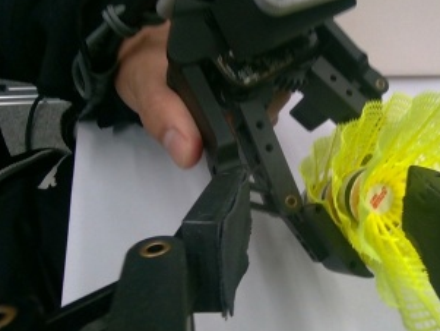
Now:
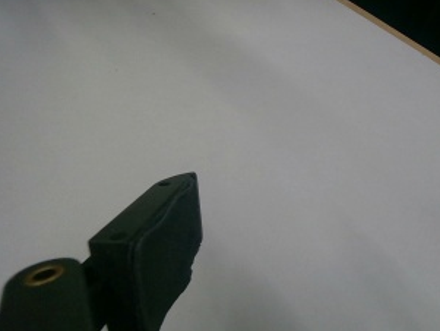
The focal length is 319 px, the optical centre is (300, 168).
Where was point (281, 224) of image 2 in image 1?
out of view
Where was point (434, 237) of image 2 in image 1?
out of view
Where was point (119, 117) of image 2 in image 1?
[315, 316]
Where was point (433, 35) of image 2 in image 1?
out of view
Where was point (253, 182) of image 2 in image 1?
out of view
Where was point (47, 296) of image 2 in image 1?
on the gripper
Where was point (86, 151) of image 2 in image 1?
out of view
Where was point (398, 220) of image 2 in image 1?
out of view
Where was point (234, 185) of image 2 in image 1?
out of view
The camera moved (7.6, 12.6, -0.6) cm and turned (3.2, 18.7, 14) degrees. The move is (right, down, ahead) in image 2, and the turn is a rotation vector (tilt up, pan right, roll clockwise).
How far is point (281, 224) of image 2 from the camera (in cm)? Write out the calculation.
Match in image 1: out of view, so can't triangulate
Depth ≈ 16.1 cm
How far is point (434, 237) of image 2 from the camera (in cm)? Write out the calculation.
Match in image 1: out of view, so can't triangulate
Depth ≈ 18.7 cm
